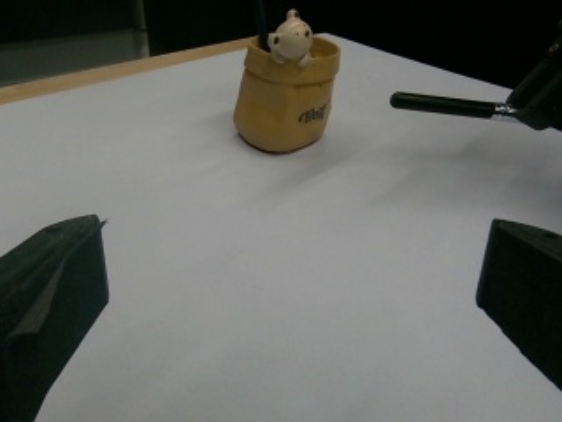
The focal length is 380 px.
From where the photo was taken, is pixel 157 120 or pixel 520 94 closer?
pixel 520 94

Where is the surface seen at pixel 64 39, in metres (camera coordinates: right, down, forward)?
(-0.883, -0.697, 1.482)

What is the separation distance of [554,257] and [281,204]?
0.199m

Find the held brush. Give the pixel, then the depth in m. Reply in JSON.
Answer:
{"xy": [443, 106], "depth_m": 0.287}

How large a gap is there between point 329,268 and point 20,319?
0.183m

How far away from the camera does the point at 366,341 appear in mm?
190

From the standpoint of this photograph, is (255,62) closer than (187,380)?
No

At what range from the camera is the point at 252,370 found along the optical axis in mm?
170

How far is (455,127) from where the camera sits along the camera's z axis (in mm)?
401

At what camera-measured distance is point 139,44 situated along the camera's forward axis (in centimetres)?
167.1

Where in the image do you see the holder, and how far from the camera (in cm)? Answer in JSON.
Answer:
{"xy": [287, 94], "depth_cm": 28.9}

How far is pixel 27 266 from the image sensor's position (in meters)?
0.062

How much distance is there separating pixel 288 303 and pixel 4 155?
24.6cm

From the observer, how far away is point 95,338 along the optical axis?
17.1cm

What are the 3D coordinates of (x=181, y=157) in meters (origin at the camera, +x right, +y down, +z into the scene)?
(-0.080, -0.043, 0.301)

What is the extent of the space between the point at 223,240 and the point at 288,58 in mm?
138

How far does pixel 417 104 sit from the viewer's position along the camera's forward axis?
0.937ft

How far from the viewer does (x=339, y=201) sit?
0.278 metres

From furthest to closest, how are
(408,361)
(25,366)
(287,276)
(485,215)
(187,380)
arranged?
(485,215) > (287,276) > (408,361) > (187,380) > (25,366)
